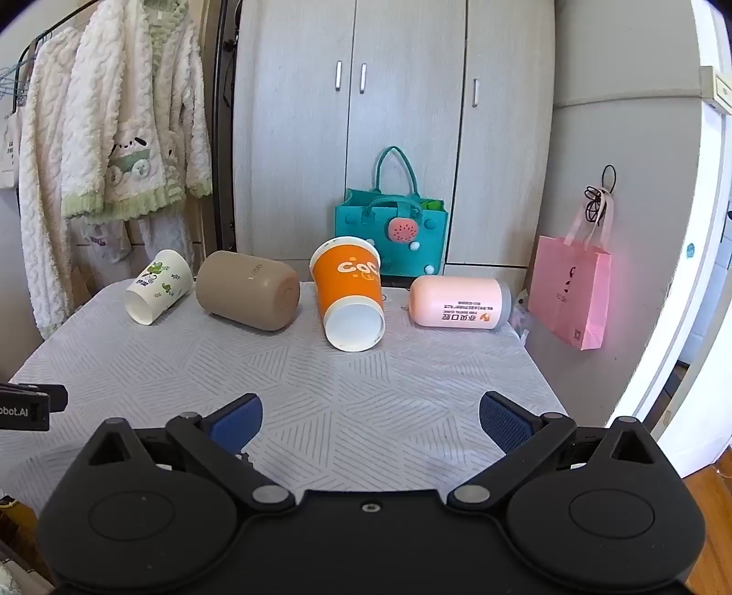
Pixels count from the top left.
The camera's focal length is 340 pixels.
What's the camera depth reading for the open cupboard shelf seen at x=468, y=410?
No open cupboard shelf visible.
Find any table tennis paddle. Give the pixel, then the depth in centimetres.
Can't see any table tennis paddle.
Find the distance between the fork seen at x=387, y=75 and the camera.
Fork not visible.
